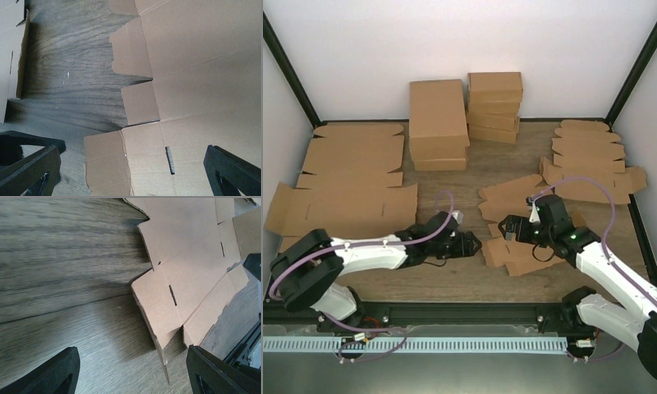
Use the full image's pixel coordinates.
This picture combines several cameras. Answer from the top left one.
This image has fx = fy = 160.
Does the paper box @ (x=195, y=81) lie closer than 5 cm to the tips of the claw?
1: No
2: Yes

1

